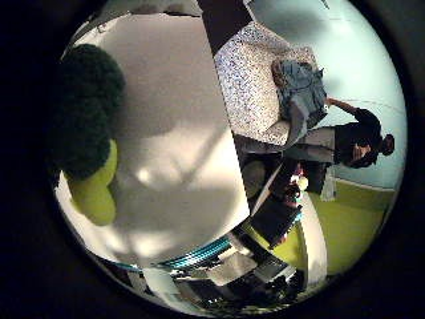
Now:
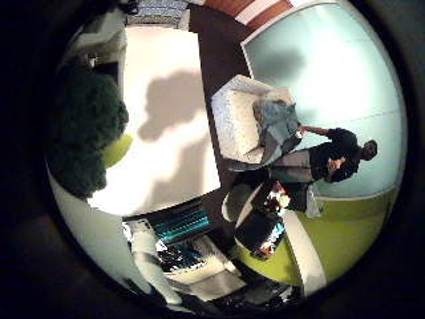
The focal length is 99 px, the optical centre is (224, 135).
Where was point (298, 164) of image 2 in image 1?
[320, 143]
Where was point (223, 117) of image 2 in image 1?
[235, 80]
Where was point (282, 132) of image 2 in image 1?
[307, 103]
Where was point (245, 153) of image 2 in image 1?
[264, 130]
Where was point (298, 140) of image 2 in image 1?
[323, 114]
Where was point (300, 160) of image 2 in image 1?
[324, 139]
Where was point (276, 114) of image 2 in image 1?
[302, 80]
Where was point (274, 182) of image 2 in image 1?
[295, 165]
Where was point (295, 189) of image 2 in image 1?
[313, 169]
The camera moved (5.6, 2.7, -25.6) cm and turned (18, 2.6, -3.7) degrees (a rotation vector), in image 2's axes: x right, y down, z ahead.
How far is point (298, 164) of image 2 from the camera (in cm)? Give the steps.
In image 1: (320, 143)
Lens distortion: too large to triangulate
Depth by eye ≈ 91.7 cm
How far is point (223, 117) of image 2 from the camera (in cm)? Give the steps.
In image 1: (235, 80)
Lens distortion: small
Corrected for the turn = (235, 80) rotated by (-18, -2.6, 3.7) degrees = (232, 116)
Disparity in x = 232 - 223 = 9 px, too small to triangulate
Depth by eye ≈ 103.7 cm
